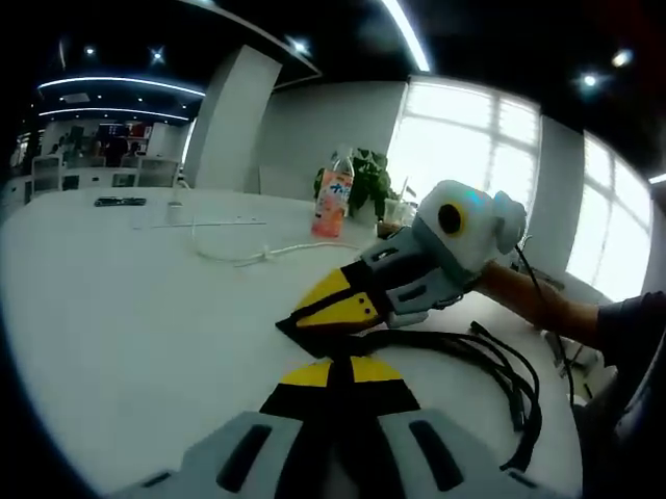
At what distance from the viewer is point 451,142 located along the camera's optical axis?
1.960 meters

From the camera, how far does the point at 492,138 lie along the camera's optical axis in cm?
169.8

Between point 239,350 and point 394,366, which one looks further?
point 394,366

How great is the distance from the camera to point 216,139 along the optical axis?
6.544 feet

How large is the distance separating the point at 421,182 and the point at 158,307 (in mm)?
2445

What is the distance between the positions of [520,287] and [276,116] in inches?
160.85

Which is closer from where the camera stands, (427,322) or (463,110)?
(427,322)

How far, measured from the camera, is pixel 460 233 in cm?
14.6

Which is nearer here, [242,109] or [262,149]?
[242,109]

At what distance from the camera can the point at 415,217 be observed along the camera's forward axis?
0.188 m

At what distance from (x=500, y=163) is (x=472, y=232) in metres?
2.411

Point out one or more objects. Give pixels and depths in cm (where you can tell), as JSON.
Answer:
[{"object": "white table", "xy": [125, 312]}, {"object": "white cable", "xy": [270, 254]}, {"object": "pink drink bottle", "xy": [333, 204], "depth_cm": 43.6}, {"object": "black data cable", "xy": [508, 366]}, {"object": "potted plant", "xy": [370, 184], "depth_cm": 78.9}]

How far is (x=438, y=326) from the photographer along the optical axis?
20.9 centimetres

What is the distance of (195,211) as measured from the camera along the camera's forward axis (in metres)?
0.405

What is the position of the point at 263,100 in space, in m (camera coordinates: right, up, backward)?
(-0.995, 2.011, -2.256)

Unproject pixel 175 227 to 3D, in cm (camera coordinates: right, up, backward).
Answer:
(-26.5, 4.2, -28.1)

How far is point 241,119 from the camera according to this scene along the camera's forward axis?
2.136 meters

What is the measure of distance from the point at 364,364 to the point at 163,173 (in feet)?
6.883
